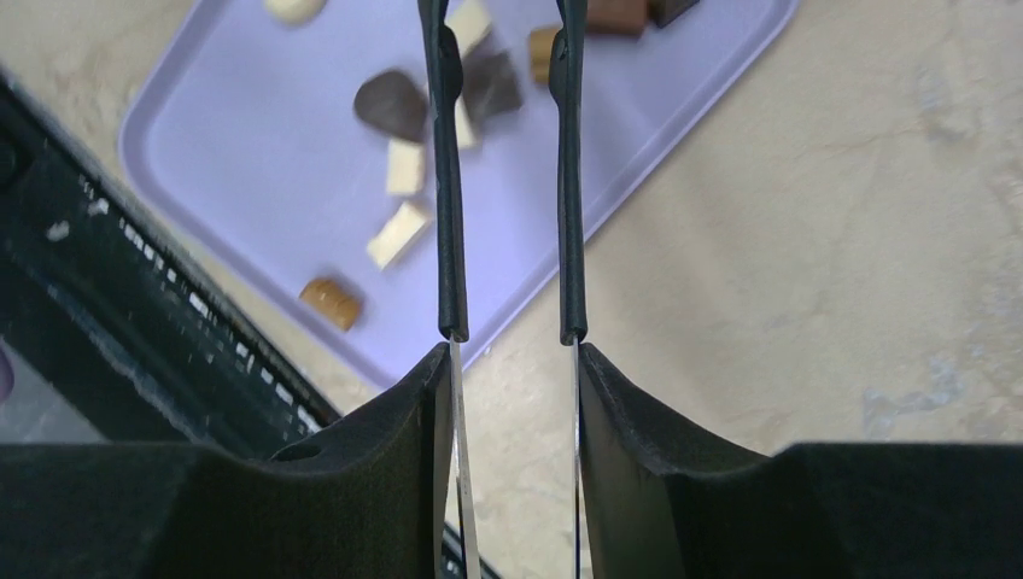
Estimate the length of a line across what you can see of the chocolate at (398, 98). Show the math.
Real span ≈ 2.8 cm
Edge pixels: (382, 132), (409, 78)
Span in pixels = √((409 - 382)² + (132 - 78)²) = 60 px
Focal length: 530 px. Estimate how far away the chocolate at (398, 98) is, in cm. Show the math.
Depth = focal length · real span / span in pixels = 530 · 2.8 / 60 = 24.7 cm
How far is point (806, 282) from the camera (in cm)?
28.3
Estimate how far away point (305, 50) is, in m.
0.27
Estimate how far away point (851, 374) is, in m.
0.29
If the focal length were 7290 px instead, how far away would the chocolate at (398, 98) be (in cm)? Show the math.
Depth = focal length · real span / span in pixels = 7290 · 2.8 / 60 = 340.2 cm
